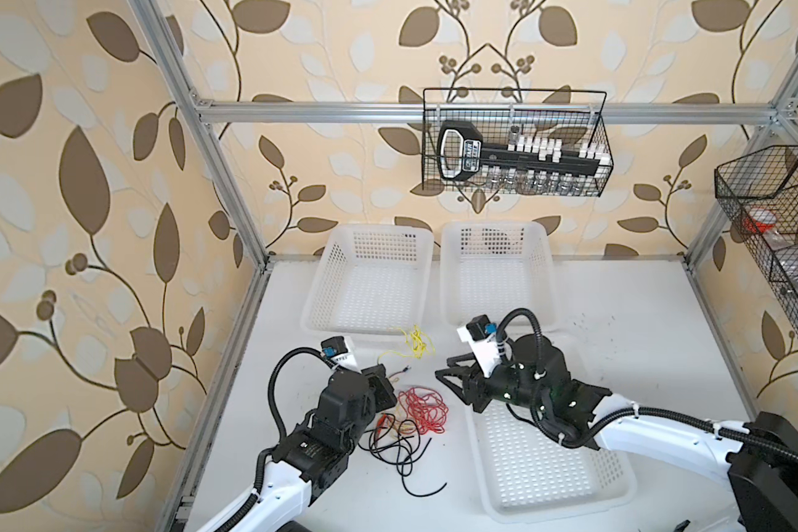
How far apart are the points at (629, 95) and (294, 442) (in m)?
0.887
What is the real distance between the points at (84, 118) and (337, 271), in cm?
57.4
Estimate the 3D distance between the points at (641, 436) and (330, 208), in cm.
88.7
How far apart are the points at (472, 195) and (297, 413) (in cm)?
69.2
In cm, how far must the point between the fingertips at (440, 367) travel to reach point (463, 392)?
8.3
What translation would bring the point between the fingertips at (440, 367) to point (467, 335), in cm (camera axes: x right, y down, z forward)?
4.2, -6.2, -8.8
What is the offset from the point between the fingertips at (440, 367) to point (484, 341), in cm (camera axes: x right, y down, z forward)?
6.7, -5.3, -9.6
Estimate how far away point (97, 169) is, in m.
0.712
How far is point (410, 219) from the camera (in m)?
1.167
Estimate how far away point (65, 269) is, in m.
0.647
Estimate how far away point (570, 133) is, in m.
0.952
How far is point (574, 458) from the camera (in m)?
0.884
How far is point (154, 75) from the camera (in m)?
0.854
